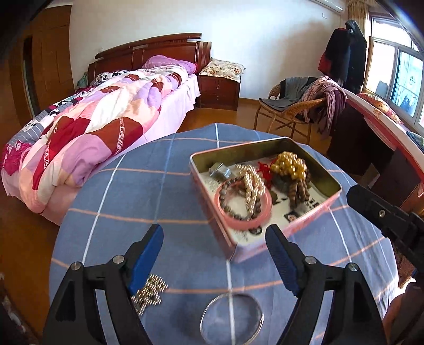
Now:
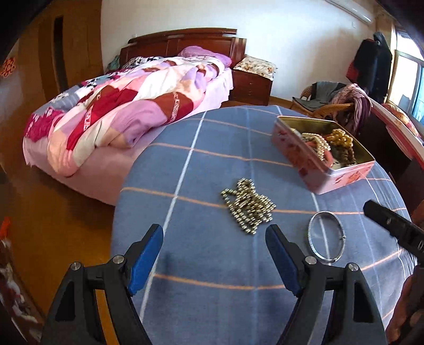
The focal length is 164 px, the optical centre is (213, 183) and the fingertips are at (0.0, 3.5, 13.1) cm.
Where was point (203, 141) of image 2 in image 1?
[110, 201]
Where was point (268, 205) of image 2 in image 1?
[157, 287]
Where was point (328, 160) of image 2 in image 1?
[263, 205]
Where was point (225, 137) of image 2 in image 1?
[133, 192]
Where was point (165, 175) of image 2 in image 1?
[75, 246]
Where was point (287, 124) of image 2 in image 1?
[204, 165]
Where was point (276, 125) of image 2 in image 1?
[189, 168]
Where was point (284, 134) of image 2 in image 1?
[196, 182]
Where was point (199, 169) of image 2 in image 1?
[100, 240]
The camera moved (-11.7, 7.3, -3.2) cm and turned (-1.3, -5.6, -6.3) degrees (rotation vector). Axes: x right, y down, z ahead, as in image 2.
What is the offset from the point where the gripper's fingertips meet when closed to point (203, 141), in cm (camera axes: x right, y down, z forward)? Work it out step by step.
Match in image 1: (110, 201)
Lens distortion: too large to triangulate
Depth: about 25.0 cm
Right of the camera = (x - centre x) * depth / focal length = (203 - 213) * 25.0 / 164 = -1.5 cm
Down from the camera = (y - centre y) * depth / focal length = (141 - 183) * 25.0 / 164 = -6.4 cm
Offset = (right, down, depth) - fingertips = (-1.5, -6.4, 25.0) - (0.0, 3.5, 13.1) = (-1.5, -9.9, 11.9) cm
Between the fingers? no
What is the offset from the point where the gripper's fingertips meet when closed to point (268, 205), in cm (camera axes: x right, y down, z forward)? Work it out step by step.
Match in image 1: (157, 287)
Lens distortion: too large to triangulate
Depth: about 17.8 cm
Right of the camera: about 6.3 cm
Down from the camera: about 2.5 cm
Offset = (right, down, depth) - fingertips = (6.3, 2.5, 17.8) - (0.0, 3.5, 13.1) = (6.3, -1.0, 4.7) cm
Between the fingers? no
